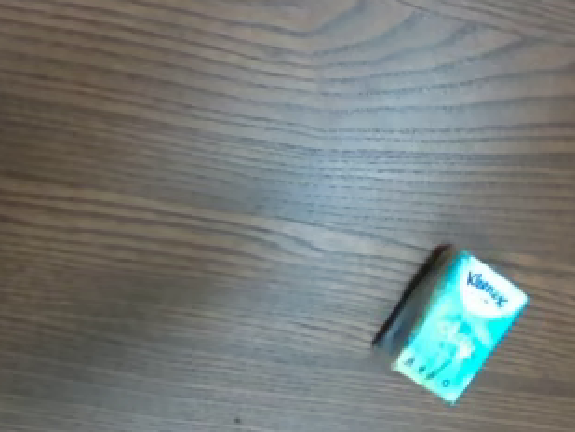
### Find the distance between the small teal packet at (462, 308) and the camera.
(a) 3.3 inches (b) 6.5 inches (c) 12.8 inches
c

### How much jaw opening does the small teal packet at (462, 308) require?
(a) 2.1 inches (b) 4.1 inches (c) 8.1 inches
a

